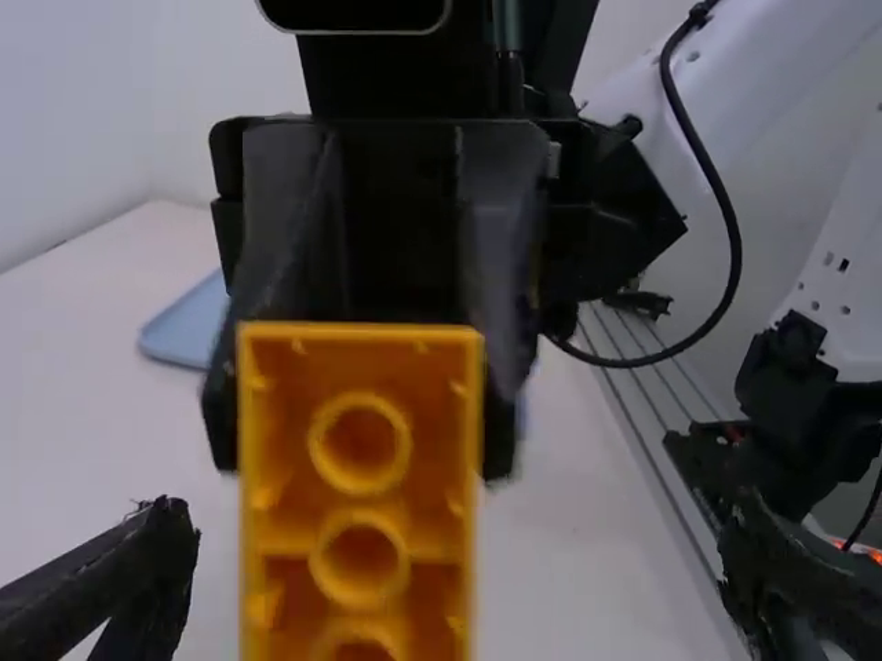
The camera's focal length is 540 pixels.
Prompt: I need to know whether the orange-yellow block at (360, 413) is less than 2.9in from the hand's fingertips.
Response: yes

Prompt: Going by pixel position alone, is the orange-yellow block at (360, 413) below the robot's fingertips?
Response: no

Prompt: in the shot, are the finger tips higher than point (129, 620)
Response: yes

